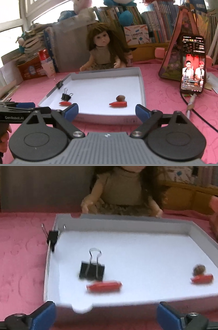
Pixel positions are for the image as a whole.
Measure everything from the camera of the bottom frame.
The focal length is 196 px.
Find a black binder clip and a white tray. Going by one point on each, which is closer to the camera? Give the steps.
Black binder clip: pixel (92, 269), depth: about 26.6 cm
White tray: pixel (203, 301), depth: about 21.7 cm
Depths: 21.7 < 26.6
Answer: white tray
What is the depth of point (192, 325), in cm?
8.5
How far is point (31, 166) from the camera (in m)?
0.411
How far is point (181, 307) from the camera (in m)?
0.213
